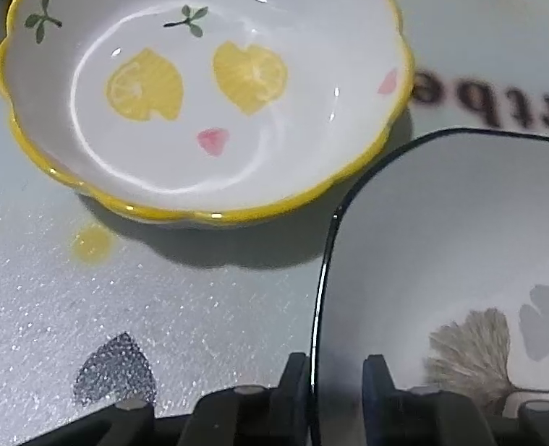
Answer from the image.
- Say which is more distant from the camera: the spot at (114,79) or the spot at (99,387).
- The spot at (114,79)
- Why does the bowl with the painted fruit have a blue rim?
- Its rim is yellow, not blue.
- The spot at (414,31) — depth? Roughly is fine.
- 25 cm
- What depth would a depth sensor at the camera report for the square white plate @ (528,249)? Roughly is fine.
- 20 cm
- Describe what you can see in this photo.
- A white bowl with a scalloped yellow rim and painted lemons sits at the top left, and part of a white dish with a thin black rim and a grey flower-like design is at the right. They rest on a pale speckled surface marked with a dark glittery heart shape and a small yellow spot. Dark gripper parts show along the bottom edge.
- how far away is the square white plate @ (528,249) from the yellow-rimmed lemon bowl @ (200,62)
Roughly is fine.
- 15 cm
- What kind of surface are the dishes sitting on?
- They are on a light grey, speckled surface with a dark glittery heart shape and some blurry dark lettering on it.
